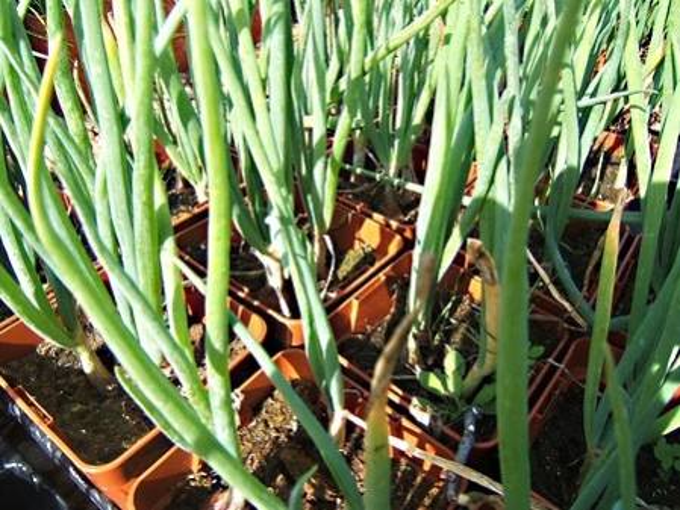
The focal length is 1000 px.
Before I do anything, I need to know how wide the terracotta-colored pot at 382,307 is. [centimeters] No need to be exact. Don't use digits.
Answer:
seven centimetres
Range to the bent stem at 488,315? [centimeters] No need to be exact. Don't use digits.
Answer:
thirty-eight centimetres
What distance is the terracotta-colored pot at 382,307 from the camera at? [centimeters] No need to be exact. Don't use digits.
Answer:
forty-nine centimetres
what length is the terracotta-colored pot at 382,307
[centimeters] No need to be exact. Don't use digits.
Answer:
ten centimetres
